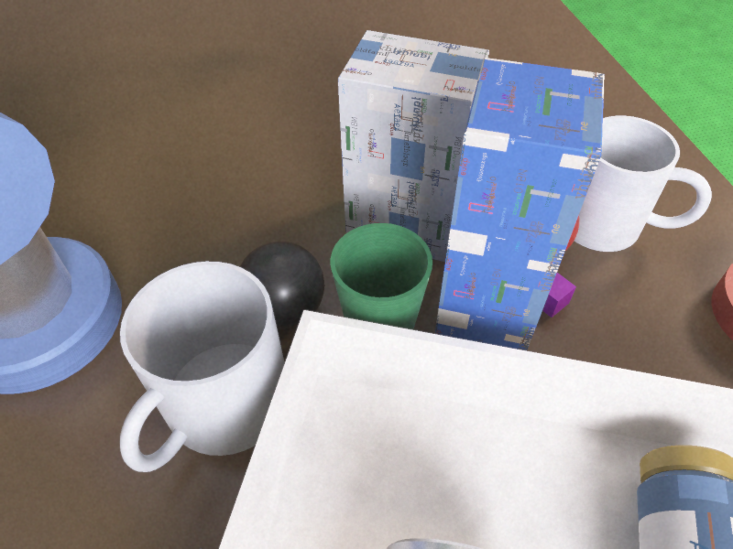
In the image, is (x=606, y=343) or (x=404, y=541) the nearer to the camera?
(x=404, y=541)

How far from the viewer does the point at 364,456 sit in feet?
1.335

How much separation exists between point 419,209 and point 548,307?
0.127 metres

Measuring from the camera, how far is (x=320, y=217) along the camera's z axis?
1.803ft

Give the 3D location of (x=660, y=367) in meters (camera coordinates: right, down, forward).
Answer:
(0.218, 0.069, 0.451)

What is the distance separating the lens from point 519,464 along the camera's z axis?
1.321 feet

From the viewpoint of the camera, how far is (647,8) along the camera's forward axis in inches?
79.43

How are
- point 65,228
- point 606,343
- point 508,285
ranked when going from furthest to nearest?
point 65,228 → point 606,343 → point 508,285

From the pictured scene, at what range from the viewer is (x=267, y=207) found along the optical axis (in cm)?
55.8

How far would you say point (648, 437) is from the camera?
40.9cm

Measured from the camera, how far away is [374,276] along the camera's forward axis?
45.2 centimetres

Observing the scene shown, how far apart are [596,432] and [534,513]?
0.075m

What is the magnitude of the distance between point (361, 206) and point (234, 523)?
26.7cm

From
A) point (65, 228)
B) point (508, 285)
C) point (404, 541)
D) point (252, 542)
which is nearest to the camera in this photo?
point (404, 541)

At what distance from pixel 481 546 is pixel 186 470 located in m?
0.197

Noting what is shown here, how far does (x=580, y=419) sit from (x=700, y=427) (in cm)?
7.2

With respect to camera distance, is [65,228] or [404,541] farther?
[65,228]

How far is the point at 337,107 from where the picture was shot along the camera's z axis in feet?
2.136

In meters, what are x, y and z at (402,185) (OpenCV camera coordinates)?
(0.028, -0.068, 0.462)

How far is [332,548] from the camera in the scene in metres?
0.371

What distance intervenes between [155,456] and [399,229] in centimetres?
21.4

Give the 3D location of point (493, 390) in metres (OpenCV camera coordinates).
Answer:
(0.085, 0.078, 0.407)
